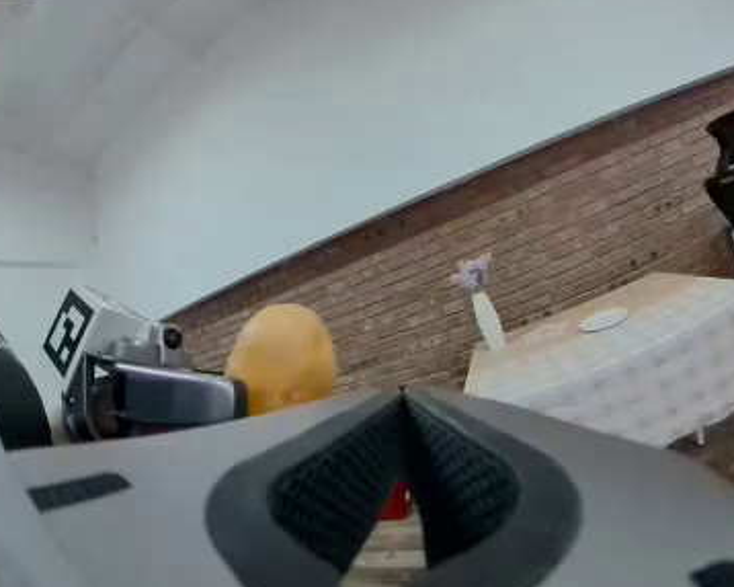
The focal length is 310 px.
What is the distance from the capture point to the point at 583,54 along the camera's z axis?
920 millimetres

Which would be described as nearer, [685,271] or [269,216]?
[685,271]

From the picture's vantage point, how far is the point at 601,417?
1.916 ft

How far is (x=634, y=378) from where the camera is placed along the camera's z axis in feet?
1.795

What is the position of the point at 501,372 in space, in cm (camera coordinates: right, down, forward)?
(37.7, 23.6, 84.1)

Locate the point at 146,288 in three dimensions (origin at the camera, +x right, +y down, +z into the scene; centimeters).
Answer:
(-167.2, 1.4, 214.5)

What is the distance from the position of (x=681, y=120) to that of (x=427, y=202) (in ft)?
4.445

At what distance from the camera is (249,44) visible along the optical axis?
5.232ft

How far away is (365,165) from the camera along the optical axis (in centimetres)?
138.1

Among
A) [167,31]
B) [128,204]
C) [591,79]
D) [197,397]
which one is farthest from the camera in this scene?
[128,204]

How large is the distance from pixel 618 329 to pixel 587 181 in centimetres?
79.4

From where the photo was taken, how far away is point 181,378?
15.7cm

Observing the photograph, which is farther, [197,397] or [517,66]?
[517,66]

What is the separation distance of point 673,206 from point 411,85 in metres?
1.376

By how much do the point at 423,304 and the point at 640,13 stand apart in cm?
184.1

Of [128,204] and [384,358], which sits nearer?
[384,358]

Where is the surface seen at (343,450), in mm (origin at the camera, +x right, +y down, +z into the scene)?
(-7, 42, 82)

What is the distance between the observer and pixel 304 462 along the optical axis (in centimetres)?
6.8

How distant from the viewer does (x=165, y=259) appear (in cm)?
202.1

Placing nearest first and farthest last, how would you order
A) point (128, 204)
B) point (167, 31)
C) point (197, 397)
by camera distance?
point (197, 397), point (167, 31), point (128, 204)

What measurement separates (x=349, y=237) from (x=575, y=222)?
1.104 meters

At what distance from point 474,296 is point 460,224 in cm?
44.8

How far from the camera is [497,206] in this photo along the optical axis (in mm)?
1295
